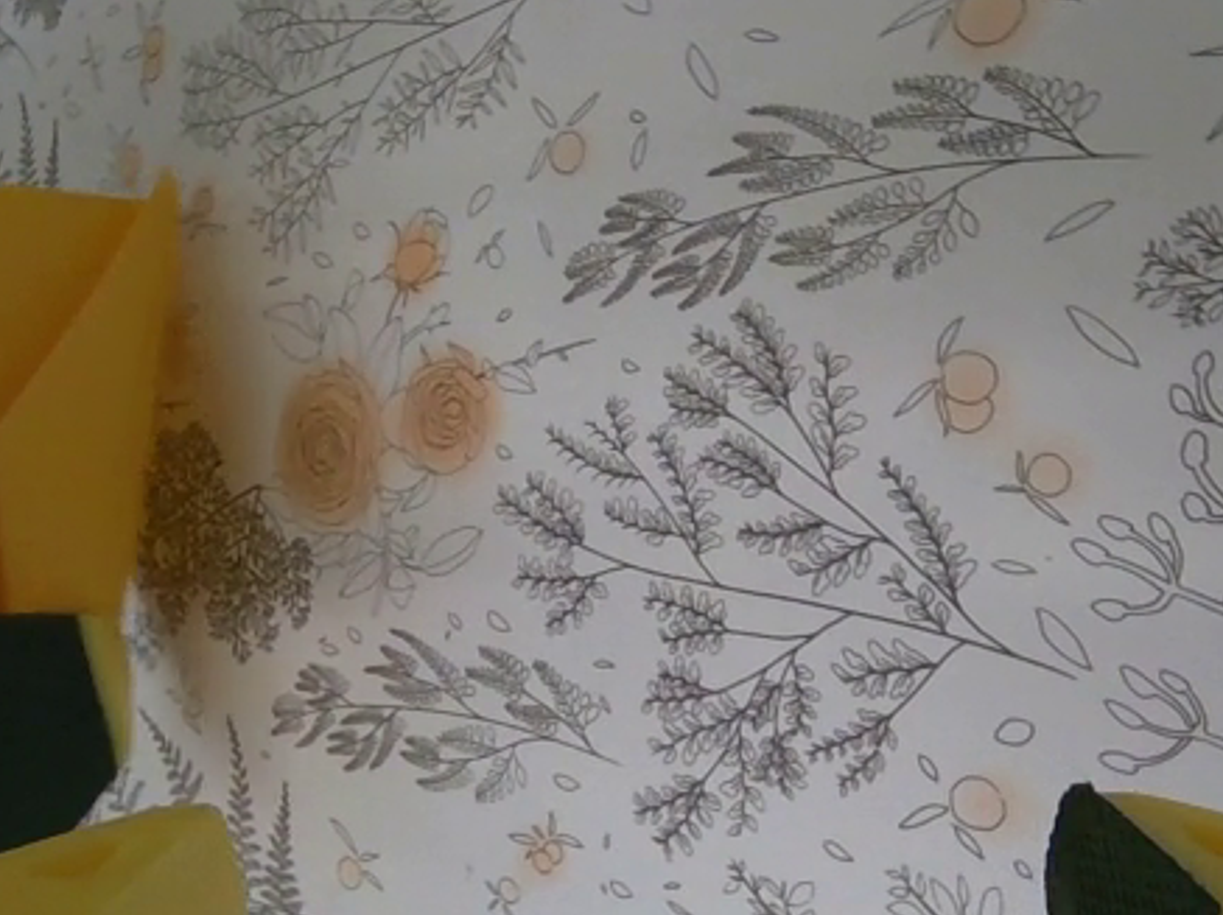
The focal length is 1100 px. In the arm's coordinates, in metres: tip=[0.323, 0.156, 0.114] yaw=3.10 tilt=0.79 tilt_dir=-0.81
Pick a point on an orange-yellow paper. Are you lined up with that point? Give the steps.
Orange-yellow paper: at (29, 292)
Going straight down, the gripper lands at: (1018, 690)
Error right in the picture: about -0.225 m
Error up in the picture: about 0.087 m
Picture right, in the arm's axes = (cos(yaw), sin(yaw)) = (cos(3.10), sin(3.10)) = (-0.999, 0.042)
Picture up, in the arm's axes = (-sin(yaw), cos(yaw)) = (-0.042, -0.999)
Move = error right * picture right + error up * picture up = -0.225 * (-0.999, 0.042) + 0.087 * (-0.042, -0.999) = (0.221, -0.096) m
Target = tip + move = (0.323, 0.156) + (0.221, -0.096) = (0.544, 0.060) m
Distance to move = sqrt(0.221^2 + (-0.096)^2) = 0.241 m
Lined up (within 0.02 m)? 0.241 >= 0.02, so no
